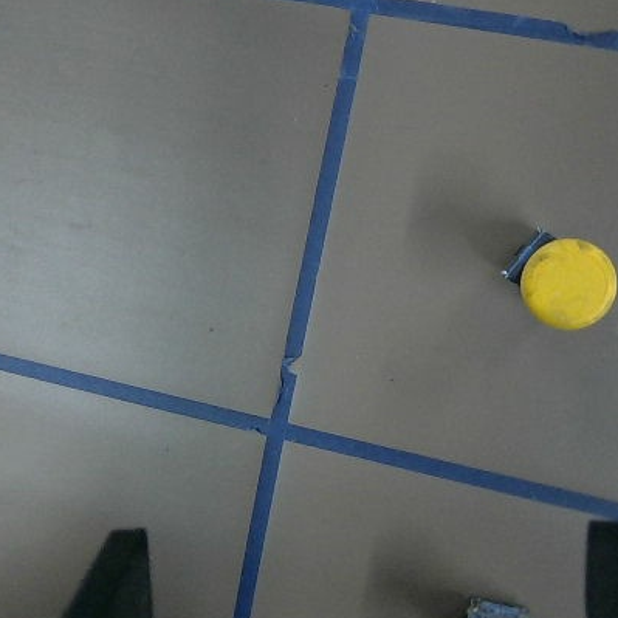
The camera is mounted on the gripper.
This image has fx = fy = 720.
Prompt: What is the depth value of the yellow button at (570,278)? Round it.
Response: Around 30 cm.

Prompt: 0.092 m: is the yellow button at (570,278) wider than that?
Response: No.

